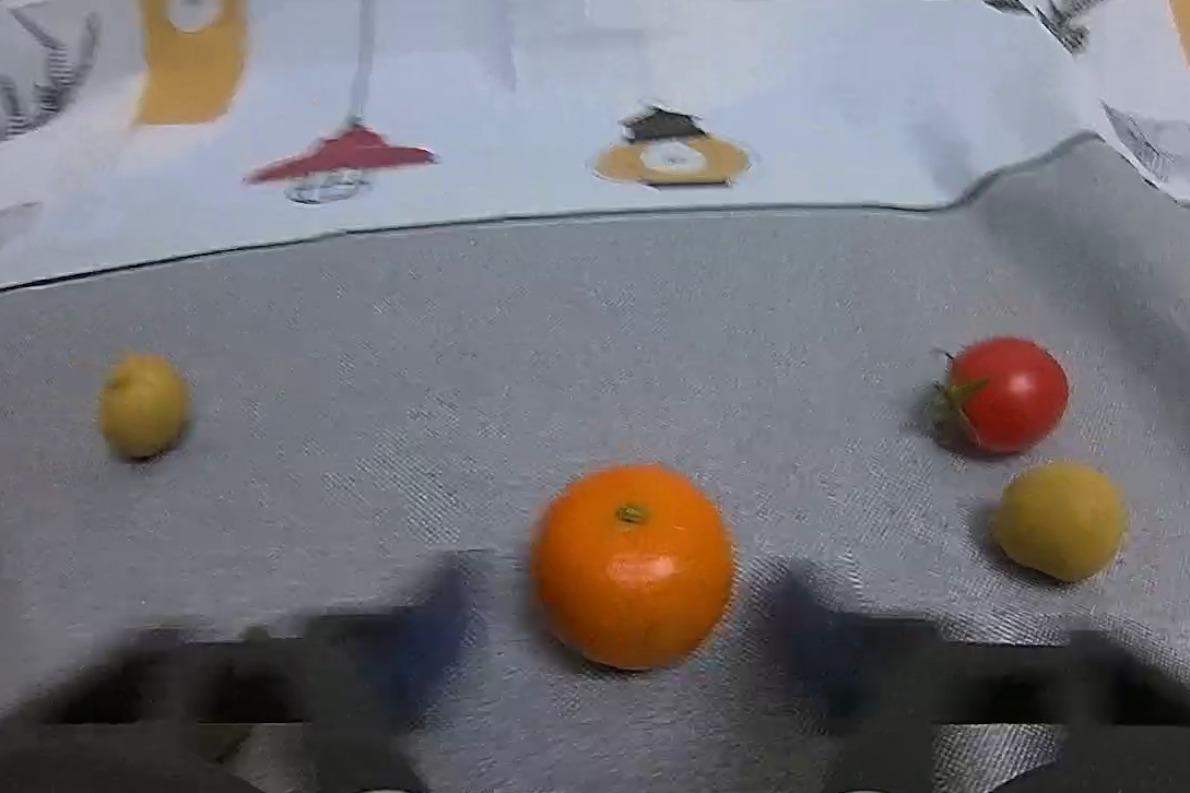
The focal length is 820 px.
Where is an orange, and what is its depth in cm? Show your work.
Location: (629, 567)
Opposite edges: (529, 567), (735, 567)
Size in the image = 735 - 529 = 206 px
Physical size ≈ 3.8 cm
Depth = focal length · physical size / size in the image = 820 · 3.8 / 206 = 15.1 cm
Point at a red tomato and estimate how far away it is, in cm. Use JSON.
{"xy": [1009, 392], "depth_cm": 18.4}
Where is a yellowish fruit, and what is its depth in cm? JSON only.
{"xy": [1060, 521], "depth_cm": 15.9}
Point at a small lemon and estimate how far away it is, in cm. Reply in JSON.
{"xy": [142, 403], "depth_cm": 18.7}
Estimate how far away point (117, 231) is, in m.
0.287
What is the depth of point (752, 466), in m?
0.191
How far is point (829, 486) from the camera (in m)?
0.185
